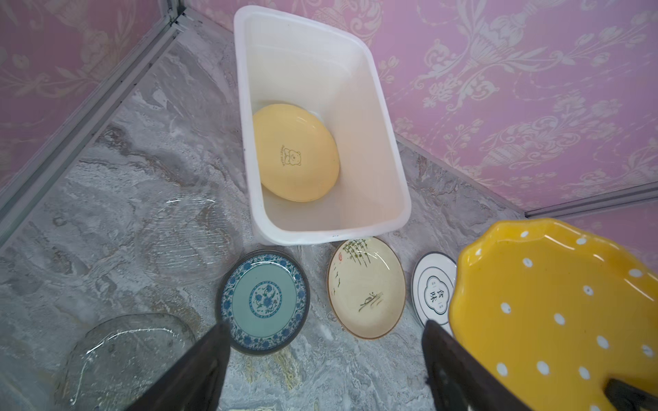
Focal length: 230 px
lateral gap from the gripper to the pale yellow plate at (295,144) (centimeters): left 5.8
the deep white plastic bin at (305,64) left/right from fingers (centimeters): left 3.3
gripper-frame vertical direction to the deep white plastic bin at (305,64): up
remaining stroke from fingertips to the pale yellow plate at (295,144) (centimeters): 42.6
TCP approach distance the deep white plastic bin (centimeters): 43.4
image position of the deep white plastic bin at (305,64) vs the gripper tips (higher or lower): higher
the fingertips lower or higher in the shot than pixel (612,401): higher
